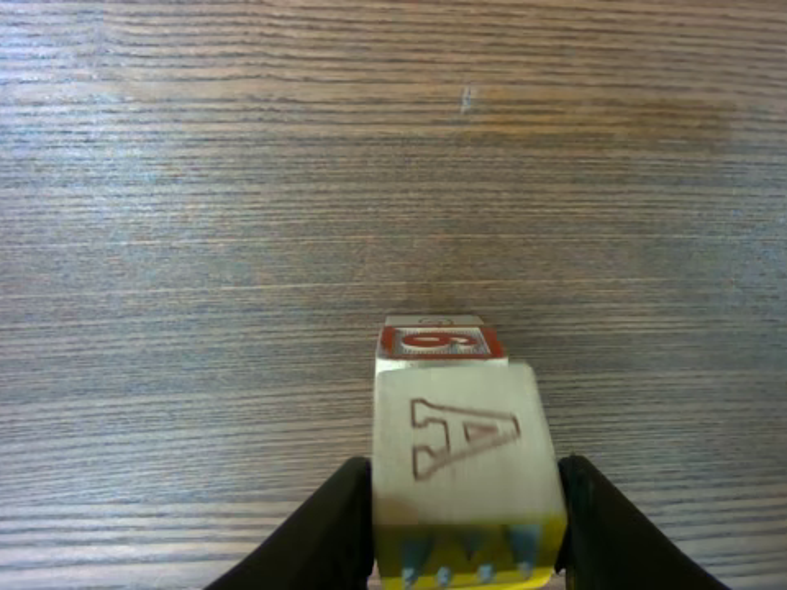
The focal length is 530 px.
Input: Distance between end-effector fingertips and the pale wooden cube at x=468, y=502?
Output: 1.5 cm
